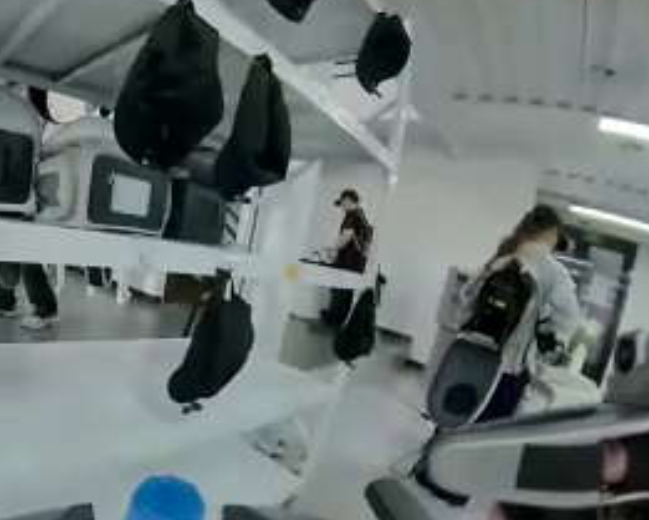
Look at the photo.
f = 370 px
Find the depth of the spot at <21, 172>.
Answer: Approx. 0.6 metres.
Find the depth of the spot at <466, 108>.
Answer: Approx. 4.0 metres.
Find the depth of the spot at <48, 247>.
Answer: Approx. 0.4 metres.
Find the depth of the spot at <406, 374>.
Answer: Approx. 4.6 metres.
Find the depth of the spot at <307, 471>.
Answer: Approx. 1.5 metres.
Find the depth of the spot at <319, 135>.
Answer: Approx. 1.2 metres.
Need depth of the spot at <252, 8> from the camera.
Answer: Approx. 1.2 metres.
